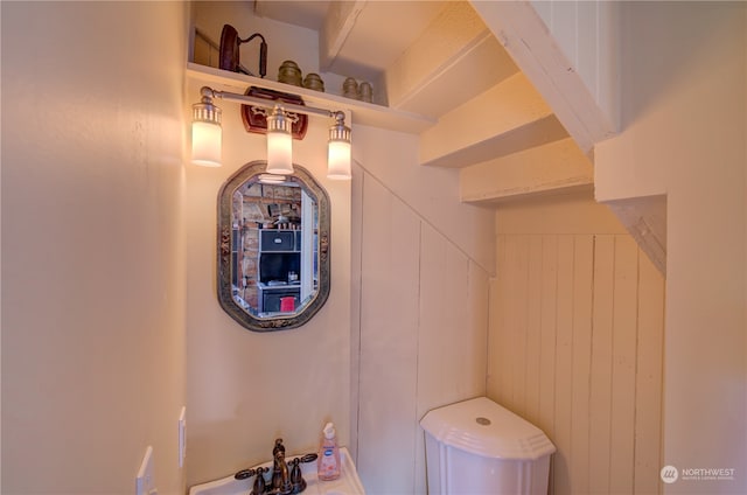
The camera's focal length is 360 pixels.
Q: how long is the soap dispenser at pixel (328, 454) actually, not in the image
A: 5.7 inches
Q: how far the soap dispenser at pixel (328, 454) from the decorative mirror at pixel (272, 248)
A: 21.5 inches
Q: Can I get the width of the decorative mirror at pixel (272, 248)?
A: 11.0 inches
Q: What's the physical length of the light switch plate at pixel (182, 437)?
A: 5.0 inches
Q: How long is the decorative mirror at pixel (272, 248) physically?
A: 16.9 inches
